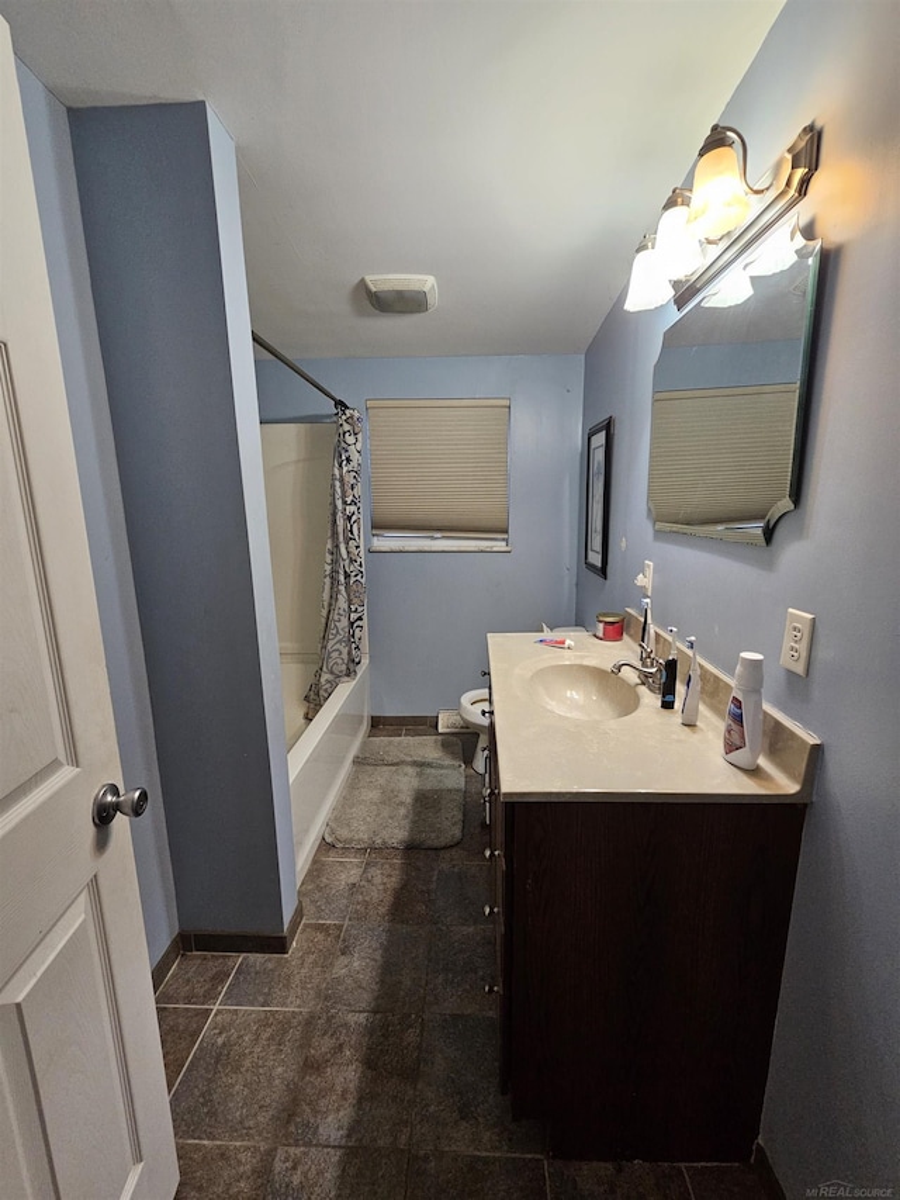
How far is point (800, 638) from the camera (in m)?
0.863
